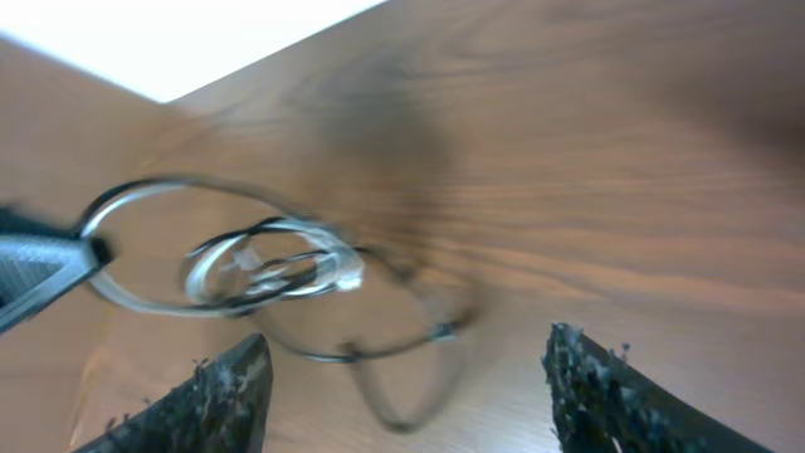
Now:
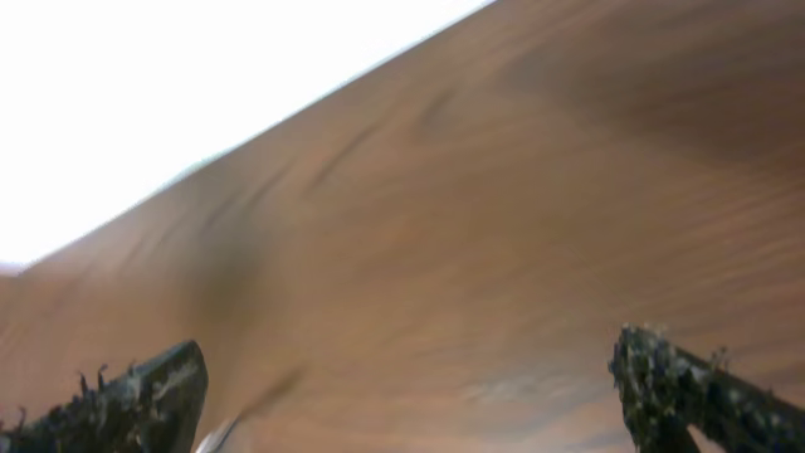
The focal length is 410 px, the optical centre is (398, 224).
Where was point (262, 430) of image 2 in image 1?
[468, 261]
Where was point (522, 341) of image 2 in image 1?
out of view
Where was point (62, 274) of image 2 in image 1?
[226, 99]
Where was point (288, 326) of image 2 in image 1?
[524, 156]
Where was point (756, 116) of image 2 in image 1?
out of view
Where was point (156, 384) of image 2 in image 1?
on the gripper
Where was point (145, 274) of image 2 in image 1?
[327, 99]
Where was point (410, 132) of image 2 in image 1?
out of view
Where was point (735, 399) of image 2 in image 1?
on the gripper
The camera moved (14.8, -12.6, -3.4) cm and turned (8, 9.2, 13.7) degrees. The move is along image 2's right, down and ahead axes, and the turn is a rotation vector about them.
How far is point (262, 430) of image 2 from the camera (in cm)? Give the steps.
In image 1: (468, 261)
Lens distortion: small
With the camera's turn undone = (468, 261) rotated by (-8, -9.2, -13.7) degrees = (416, 308)
Disparity in x = 416 − 262 = 154 px
Pixels from centre = 416 − 398 = 18 px
Depth = (focal length × move right − pixels from centre × move ahead) ÷ disparity = (410 × 14.8 − 18 × (-3.4)) ÷ 154 = (6068 − (-61.2)) ÷ 154 = 6129.2 ÷ 154 = 39.8 cm
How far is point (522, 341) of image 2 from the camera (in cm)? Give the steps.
In image 1: out of view, so can't triangulate
Estimated depth ≈ 27.9 cm
